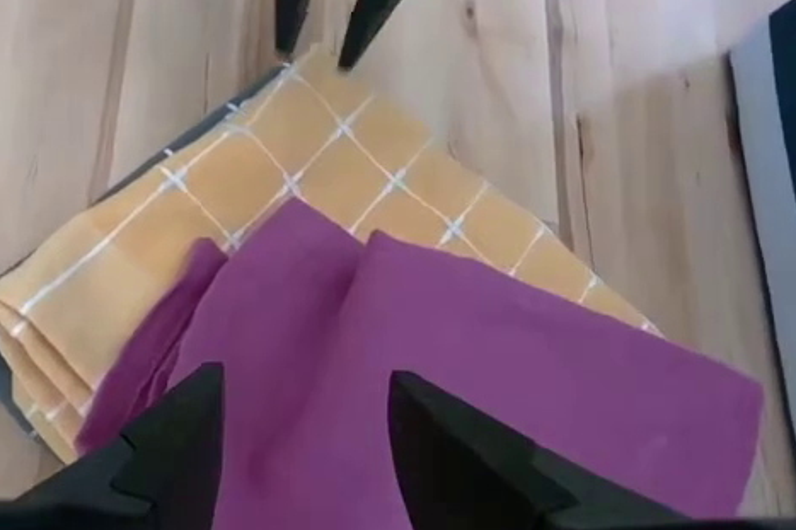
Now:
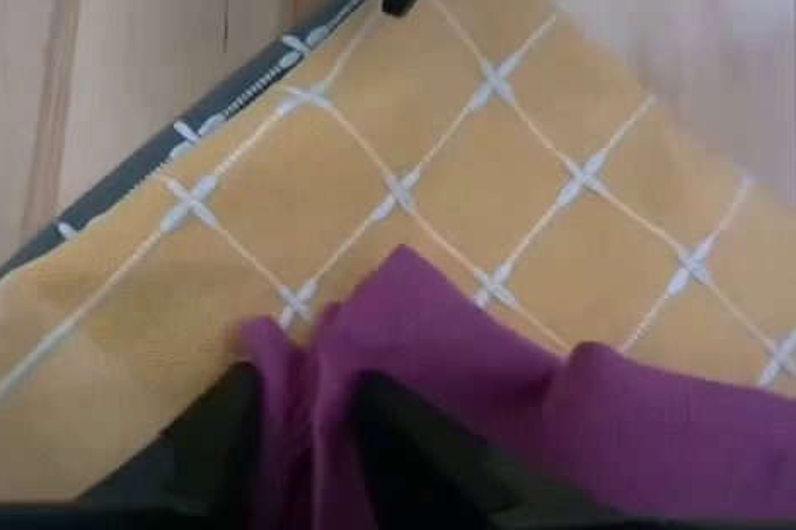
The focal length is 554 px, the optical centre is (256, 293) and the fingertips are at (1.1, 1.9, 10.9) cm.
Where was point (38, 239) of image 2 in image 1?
[96, 201]
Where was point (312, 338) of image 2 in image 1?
[236, 253]
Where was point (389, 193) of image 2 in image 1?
[285, 184]
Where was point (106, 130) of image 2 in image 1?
[130, 156]
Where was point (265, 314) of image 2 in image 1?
[207, 237]
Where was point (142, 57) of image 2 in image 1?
[148, 118]
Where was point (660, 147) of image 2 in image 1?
[437, 166]
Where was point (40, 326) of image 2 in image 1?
[94, 239]
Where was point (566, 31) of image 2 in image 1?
[383, 103]
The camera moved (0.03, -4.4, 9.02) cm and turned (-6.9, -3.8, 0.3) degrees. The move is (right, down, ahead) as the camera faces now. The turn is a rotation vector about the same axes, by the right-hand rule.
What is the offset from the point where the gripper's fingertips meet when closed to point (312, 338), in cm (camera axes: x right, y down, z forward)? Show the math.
In image 1: (236, 253)
Lens distortion: small
Corrected for the turn = (236, 253) rotated by (6.9, 3.8, -0.3) degrees = (272, 185)
Parallax in y = 185 − 338 = -153 px
Pixels from centre = 185 − 293 = -108 px
Depth = (focal length × move down − pixels from centre × move ahead) / parallax = (554 × (-4.4) − (-108) × 9.02) / (-153) = (-2437.6 − (-974.16)) / (-153) = -1463.44 / (-153) = 9.6 cm
Right of the camera = (x − centre x) × depth / focal length = (312 − 256) × 9.6 / 554 = 1.0 cm
Down from the camera = (y − centre y) × depth / focal length = (338 − 293) × 9.6 / 554 = 0.8 cm
From the fingertips = (right, down, depth) − fingertips = (1.0, 0.8, 9.6) − (1.1, 1.9, 10.9) = (-0.1, -1.1, -1.3) cm
Would closing now pinch that exact spot? maybe
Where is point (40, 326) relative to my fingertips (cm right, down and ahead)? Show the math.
In image 1: (94, 239)
Lens distortion: small
Corrected for the turn = (94, 239) rotated by (6.9, 3.8, -0.3) degrees = (130, 173)
Parallax in y = 173 − 326 = -153 px
Pixels from centre = 173 − 293 = -120 px
Depth = (focal length × move down − pixels from centre × move ahead) / parallax = (554 × (-4.4) − (-120) × 9.02) / (-153) = (-2437.6 − (-1082.4)) / (-153) = -1355.2 / (-153) = 8.9 cm
Right of the camera = (x − centre x) × depth / focal length = (40 − 256) × 8.9 / 554 = -3.5 cm
Down from the camera = (y − centre y) × depth / focal length = (326 − 293) × 8.9 / 554 = 0.5 cm
From the fingertips = (right, down, depth) − fingertips = (-3.5, 0.5, 8.9) − (1.1, 1.9, 10.9) = (-4.6, -1.4, -2.0) cm
Would closing now pinch that exact spot? no
